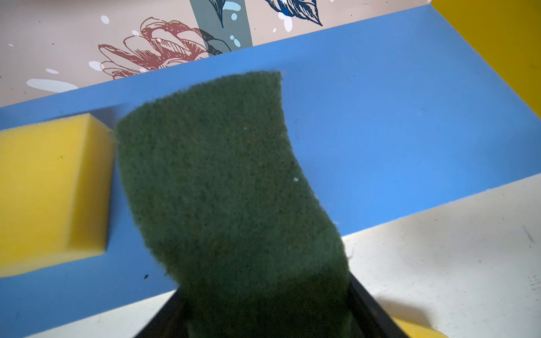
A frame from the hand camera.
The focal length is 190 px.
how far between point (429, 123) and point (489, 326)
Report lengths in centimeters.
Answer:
25.3 cm
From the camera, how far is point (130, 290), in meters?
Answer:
0.130 m
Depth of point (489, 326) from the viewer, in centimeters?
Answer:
22.6 cm
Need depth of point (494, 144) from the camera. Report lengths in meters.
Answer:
0.157 m
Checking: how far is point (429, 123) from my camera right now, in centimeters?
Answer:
16.6 cm
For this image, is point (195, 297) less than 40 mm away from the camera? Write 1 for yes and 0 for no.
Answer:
0
